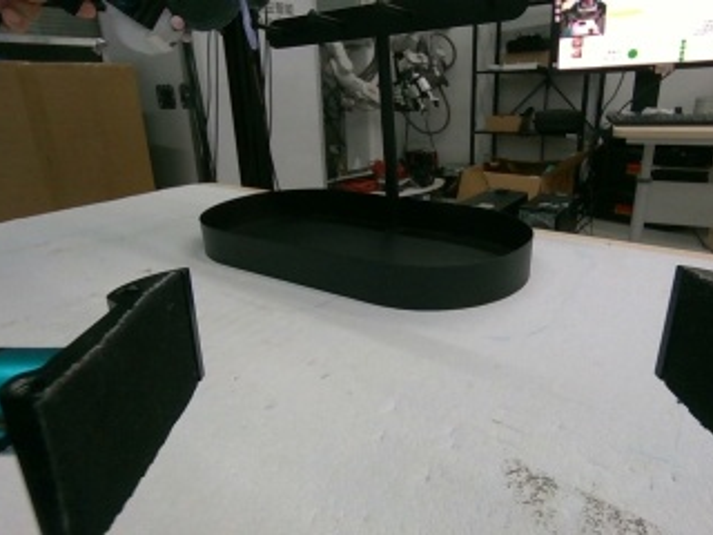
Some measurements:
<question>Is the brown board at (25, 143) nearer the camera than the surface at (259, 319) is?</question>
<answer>No.</answer>
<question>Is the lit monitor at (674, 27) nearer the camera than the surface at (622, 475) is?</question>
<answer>No.</answer>
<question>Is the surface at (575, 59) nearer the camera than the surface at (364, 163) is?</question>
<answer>Yes.</answer>
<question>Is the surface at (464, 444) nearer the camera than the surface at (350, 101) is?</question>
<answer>Yes.</answer>
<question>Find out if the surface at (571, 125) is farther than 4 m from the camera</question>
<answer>No.</answer>
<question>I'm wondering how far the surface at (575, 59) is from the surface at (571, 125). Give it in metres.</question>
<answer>1.39 m.</answer>
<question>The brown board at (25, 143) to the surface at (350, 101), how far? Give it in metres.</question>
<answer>1.76 m.</answer>
